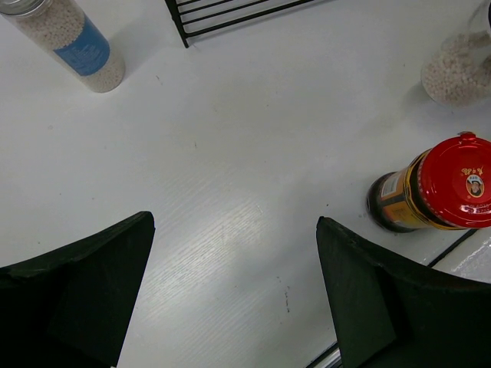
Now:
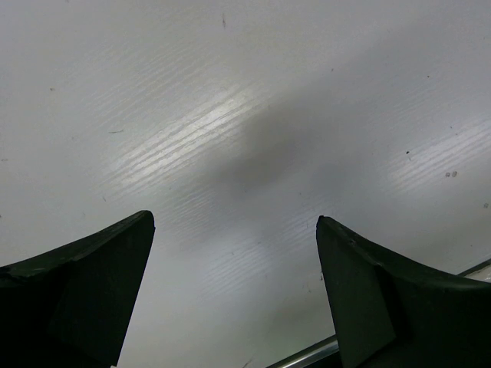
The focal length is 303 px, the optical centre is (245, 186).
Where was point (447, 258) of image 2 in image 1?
hidden
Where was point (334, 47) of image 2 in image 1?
[263, 149]
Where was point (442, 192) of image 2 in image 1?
[360, 229]
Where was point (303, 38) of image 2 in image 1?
[244, 147]
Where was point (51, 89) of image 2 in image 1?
[92, 198]
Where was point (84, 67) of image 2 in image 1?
[113, 182]
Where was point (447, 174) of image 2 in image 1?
[360, 215]
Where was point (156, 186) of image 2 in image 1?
[159, 253]
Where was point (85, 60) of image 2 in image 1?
[113, 178]
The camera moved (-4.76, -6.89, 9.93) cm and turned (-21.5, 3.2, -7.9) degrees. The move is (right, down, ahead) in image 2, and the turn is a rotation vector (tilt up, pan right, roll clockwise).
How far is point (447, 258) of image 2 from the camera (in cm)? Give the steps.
Match in image 1: hidden, so can't triangulate
Depth ~ 25.0 cm
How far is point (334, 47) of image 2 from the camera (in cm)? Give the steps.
Match in image 1: (263, 149)
Lens distortion: small
With the camera's turn undone = (263, 149) rotated by (21.5, -3.2, 7.9) degrees = (261, 25)
Shift in x = 261 - 334 = -73 px
Pixels from centre = 261 - 245 = 16 px
Depth = (focal length * move right - pixels from centre * move ahead) / shift = (303 * (-4.76) - 16 * 9.93) / (-73) = (-1442.28 - 158.88) / (-73) = -1601.16 / (-73) = 21.9 cm
